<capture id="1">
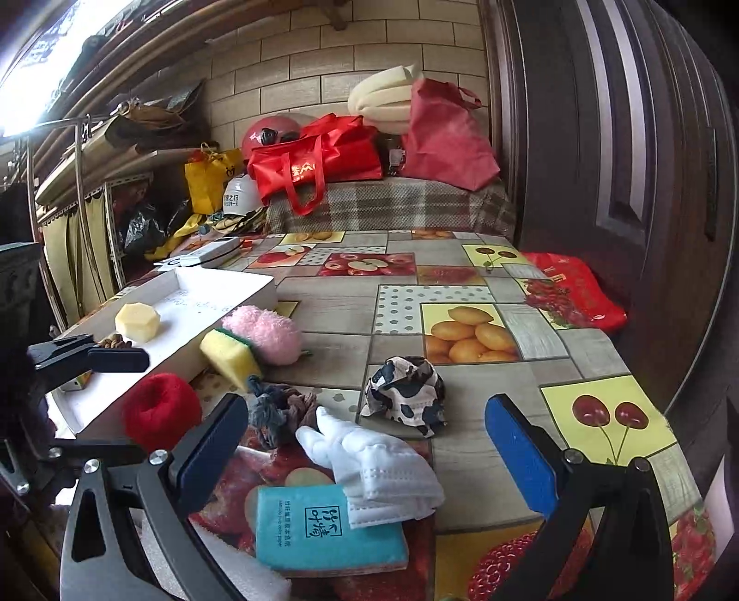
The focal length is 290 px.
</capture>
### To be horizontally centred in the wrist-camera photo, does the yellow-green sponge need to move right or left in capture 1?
right

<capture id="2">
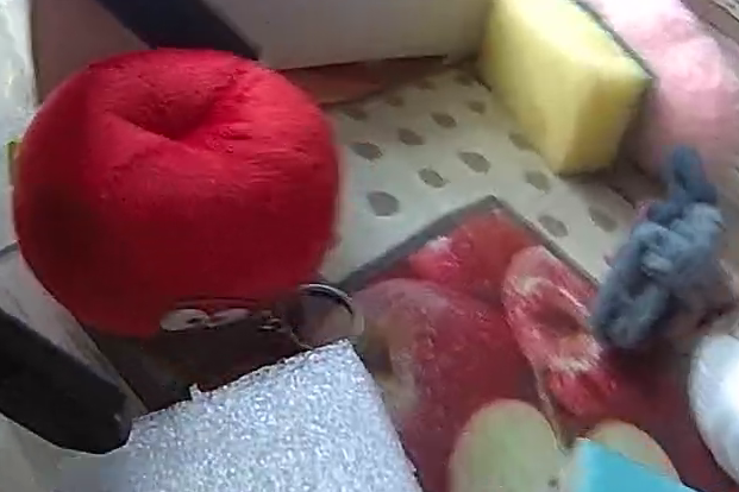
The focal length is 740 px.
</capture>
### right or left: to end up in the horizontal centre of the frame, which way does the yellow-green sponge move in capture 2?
left

